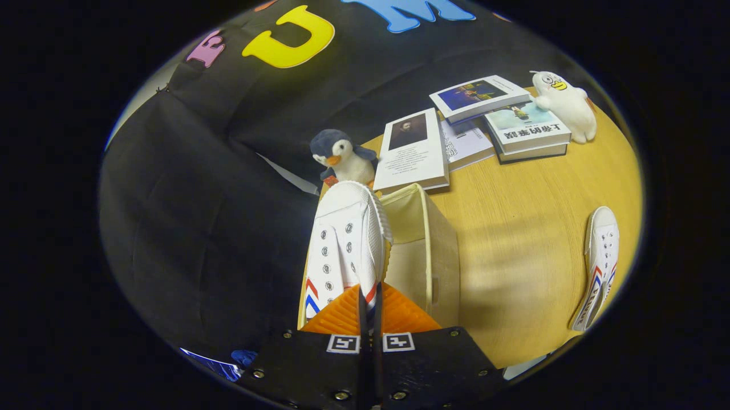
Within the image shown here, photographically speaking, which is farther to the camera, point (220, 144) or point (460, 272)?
point (220, 144)

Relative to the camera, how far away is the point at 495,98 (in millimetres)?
265

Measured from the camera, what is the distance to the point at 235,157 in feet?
2.442

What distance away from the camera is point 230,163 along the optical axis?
72.2 cm

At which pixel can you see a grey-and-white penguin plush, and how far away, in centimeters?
(342,156), 43.2 centimeters

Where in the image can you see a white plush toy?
(567, 105)

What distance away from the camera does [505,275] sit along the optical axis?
232mm

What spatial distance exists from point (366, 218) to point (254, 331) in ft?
3.034

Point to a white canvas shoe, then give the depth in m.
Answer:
(342,245), 0.149 m

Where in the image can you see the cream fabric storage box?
[425, 250]

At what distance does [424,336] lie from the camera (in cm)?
6.5

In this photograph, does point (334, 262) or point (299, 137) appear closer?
point (334, 262)

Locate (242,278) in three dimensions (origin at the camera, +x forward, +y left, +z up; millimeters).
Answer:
(657, 586, -346)

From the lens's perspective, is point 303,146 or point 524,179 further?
point 303,146

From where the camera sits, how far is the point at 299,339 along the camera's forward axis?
0.202 ft

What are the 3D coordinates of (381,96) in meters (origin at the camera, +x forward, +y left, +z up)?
(0.565, -0.040, 0.489)

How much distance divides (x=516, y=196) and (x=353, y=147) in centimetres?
39.6

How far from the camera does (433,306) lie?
148mm

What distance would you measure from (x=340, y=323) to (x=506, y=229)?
12.28 inches

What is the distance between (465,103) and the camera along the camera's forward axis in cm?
31.5

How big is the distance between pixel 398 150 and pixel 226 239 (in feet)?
2.665

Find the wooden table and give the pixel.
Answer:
(524,239)
